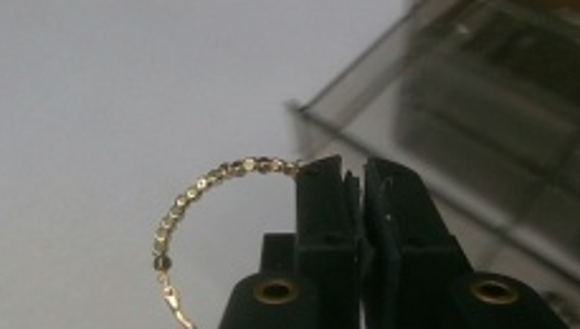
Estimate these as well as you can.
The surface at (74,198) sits 11.3 inches from the camera.
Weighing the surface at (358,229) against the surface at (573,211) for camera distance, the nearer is the surface at (358,229).
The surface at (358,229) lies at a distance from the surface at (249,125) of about 8.7 inches.
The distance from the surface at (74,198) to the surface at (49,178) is 0.9 inches.
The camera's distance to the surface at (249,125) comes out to 12.2 inches.
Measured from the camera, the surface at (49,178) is 11.7 inches away.
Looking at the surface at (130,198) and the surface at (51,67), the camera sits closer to the surface at (130,198).
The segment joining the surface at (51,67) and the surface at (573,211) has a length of 12.2 inches.
